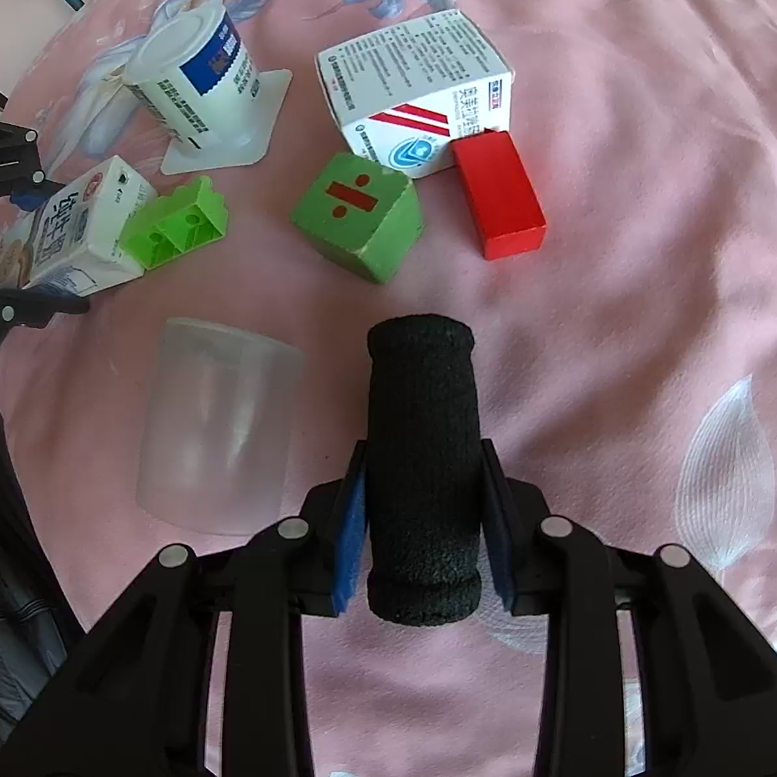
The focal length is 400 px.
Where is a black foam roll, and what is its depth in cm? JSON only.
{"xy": [425, 434], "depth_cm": 9.5}
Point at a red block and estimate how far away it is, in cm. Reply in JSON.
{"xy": [505, 208], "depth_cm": 11.4}
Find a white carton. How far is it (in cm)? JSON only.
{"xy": [411, 87], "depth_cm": 9.7}
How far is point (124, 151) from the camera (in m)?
0.155
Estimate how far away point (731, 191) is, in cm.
11.4
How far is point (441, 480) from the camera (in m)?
0.093
